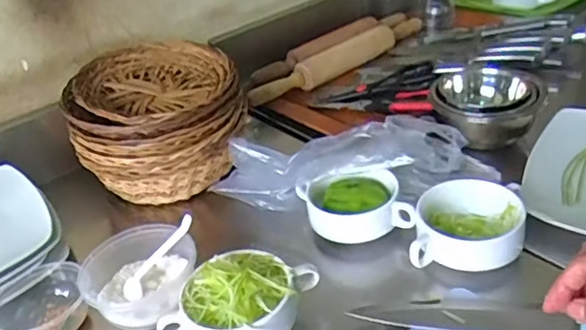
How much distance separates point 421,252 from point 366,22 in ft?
1.81

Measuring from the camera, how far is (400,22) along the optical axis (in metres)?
1.04

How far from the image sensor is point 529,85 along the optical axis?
2.433ft

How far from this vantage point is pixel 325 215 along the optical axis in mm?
583

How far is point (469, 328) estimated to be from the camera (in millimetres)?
484

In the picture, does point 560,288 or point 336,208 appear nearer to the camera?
point 560,288

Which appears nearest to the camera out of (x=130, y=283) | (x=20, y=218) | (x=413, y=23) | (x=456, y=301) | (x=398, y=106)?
(x=456, y=301)

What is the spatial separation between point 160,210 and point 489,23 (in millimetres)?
728

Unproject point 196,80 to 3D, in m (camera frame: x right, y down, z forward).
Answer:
(-0.129, -0.114, 0.755)

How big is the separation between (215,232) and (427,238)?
11.97 inches

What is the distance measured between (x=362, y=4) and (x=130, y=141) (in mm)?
624

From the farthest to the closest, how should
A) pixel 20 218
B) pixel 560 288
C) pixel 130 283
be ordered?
pixel 20 218, pixel 130 283, pixel 560 288

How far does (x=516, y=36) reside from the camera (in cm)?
97.1

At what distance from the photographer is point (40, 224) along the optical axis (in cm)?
63.1

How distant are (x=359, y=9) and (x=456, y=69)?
1.028 feet

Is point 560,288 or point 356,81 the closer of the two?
point 560,288

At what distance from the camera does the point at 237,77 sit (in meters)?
0.73

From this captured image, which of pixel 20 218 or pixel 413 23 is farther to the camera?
pixel 413 23

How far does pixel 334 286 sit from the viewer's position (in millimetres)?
575

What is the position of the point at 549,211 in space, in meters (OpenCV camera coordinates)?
(0.261, 0.047, 0.571)

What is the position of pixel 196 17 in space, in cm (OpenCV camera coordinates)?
(-16.0, -24.4, 92.7)

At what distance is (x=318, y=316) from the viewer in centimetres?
55.5

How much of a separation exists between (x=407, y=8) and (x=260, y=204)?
60.7 cm
